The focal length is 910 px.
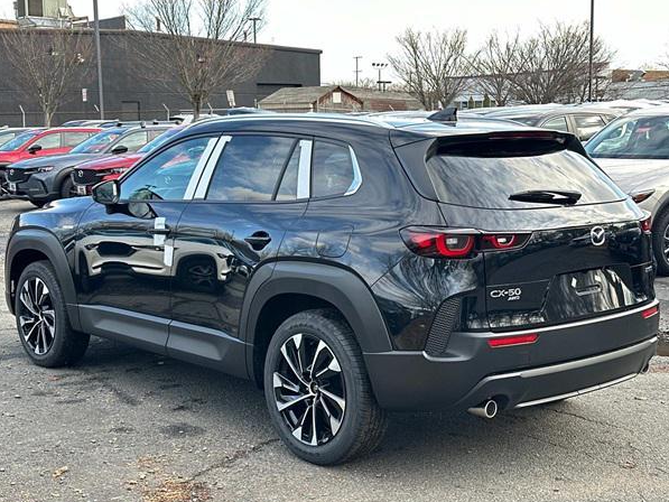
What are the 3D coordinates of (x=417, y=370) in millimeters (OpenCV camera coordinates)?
(374, 538, 4096)

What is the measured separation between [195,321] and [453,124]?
181 centimetres

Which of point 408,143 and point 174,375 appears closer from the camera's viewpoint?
point 408,143

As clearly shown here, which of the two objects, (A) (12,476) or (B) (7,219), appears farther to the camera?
(B) (7,219)

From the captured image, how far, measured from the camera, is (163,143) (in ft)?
19.0

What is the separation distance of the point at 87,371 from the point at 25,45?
4102cm

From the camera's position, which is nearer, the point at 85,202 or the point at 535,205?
the point at 535,205

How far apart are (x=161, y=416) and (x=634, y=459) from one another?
2650 mm

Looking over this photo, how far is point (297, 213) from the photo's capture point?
4.66m

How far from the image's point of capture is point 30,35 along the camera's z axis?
146 ft

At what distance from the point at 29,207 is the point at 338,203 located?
15.8 metres

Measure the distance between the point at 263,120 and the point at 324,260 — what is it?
1171 millimetres

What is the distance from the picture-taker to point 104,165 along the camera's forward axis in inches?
605

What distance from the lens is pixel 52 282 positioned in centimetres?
624

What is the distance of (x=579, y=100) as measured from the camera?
1522 inches

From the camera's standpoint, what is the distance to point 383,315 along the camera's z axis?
13.6 ft

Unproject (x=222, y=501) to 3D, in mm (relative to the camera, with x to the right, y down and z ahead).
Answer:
(-512, 1143, 4152)

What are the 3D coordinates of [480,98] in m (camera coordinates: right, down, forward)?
(6.95, -7.30, 43.35)

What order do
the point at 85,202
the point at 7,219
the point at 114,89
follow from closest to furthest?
the point at 85,202 → the point at 7,219 → the point at 114,89

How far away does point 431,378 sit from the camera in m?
4.08

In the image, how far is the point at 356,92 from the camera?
5828 cm

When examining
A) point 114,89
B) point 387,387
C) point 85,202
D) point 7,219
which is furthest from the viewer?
point 114,89

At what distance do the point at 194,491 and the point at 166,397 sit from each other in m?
1.54
